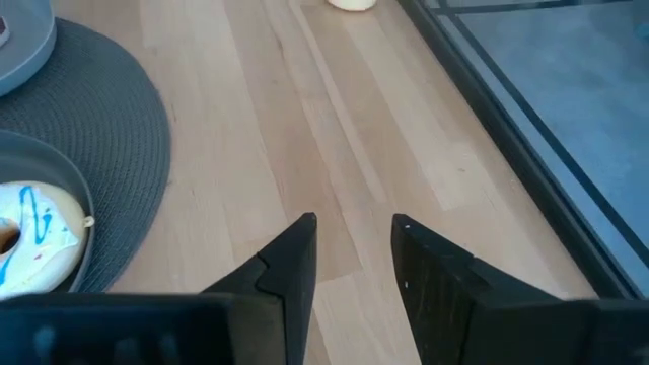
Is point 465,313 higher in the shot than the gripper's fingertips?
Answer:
No.
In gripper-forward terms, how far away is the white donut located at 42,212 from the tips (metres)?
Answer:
It's 0.086 m.
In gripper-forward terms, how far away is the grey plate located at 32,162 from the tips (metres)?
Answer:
It's 0.141 m.
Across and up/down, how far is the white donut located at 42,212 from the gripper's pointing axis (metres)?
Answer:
It's 0.187 m to the left and 0.033 m down.
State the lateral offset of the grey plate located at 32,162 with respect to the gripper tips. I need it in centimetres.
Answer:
About 23.5 cm to the left.
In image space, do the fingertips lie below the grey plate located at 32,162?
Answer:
Yes.
